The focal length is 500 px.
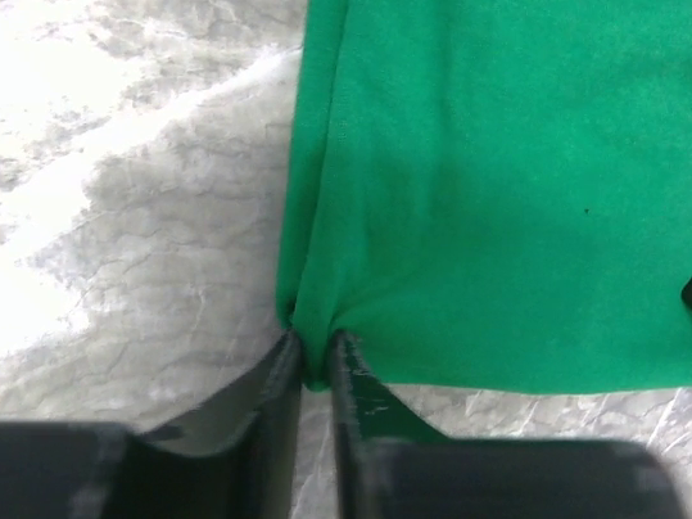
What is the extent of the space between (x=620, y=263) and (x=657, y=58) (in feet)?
0.231

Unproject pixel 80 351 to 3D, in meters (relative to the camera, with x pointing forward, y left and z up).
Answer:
(0.130, 0.070, -0.024)

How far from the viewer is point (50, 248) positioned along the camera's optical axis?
12.3 cm

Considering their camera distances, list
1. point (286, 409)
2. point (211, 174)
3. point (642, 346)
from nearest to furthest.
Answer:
1. point (286, 409)
2. point (211, 174)
3. point (642, 346)

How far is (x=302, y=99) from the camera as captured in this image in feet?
0.455

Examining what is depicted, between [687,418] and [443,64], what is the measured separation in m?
0.205

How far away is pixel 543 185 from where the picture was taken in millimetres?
167

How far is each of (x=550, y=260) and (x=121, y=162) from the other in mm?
139

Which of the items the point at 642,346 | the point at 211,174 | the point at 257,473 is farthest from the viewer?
the point at 642,346

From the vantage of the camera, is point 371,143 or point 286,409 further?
point 371,143

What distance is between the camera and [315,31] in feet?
0.447

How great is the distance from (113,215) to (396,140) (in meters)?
0.080

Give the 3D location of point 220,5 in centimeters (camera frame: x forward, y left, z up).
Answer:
(12.8, 3.2, 6.4)

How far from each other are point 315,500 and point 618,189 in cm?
15.0

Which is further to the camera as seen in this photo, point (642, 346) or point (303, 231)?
point (642, 346)

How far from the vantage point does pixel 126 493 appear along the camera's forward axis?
3.8 cm

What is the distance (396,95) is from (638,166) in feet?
0.316

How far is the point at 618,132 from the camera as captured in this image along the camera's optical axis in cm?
17.4

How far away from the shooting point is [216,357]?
0.472 ft

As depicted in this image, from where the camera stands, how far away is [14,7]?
112 millimetres

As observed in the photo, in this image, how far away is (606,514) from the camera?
30 millimetres

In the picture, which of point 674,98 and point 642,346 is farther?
point 642,346

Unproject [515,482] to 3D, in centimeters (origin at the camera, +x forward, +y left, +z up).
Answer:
(3.1, -1.1, -1.4)
